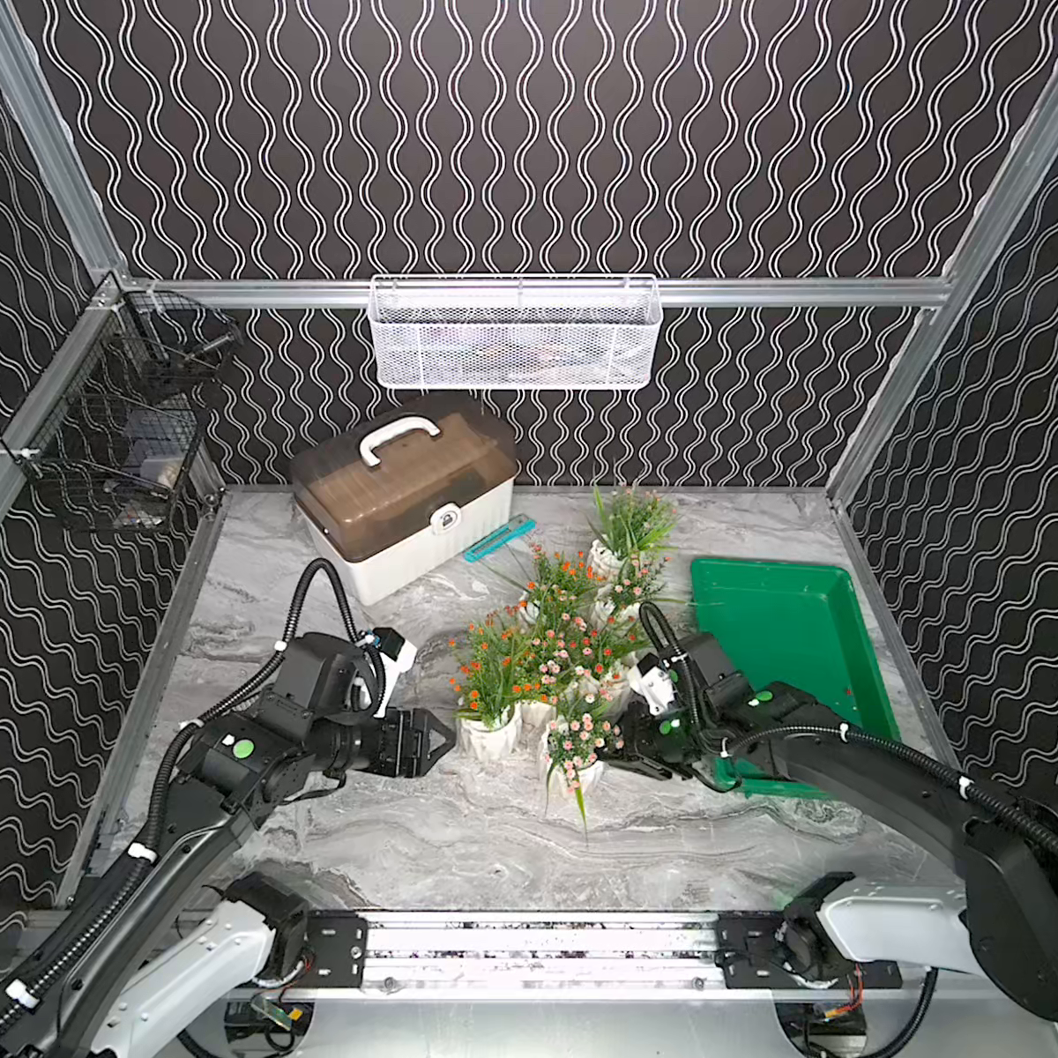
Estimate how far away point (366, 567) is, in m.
0.957
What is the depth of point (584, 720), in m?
0.763
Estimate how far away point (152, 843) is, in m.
0.465
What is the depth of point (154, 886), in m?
0.452
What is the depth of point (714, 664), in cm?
68.9
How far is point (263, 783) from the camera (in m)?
0.505
